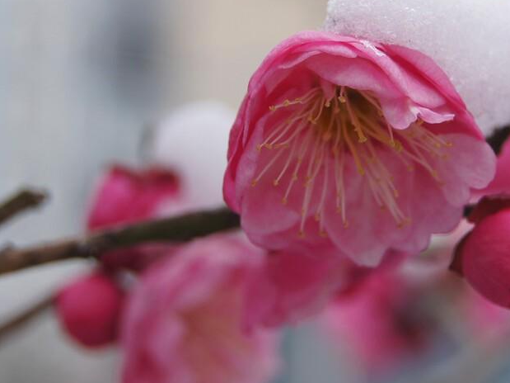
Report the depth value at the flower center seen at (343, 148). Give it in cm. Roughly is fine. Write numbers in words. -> Twelve centimetres
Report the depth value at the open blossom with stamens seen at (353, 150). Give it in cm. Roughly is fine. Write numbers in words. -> Twelve centimetres
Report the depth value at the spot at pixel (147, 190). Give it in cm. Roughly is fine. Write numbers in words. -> Fifteen centimetres
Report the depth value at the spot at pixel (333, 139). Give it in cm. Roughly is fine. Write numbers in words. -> Twelve centimetres
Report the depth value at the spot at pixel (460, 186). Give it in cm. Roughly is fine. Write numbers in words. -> Eleven centimetres
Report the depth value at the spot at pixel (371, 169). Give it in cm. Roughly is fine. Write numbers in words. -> Twelve centimetres
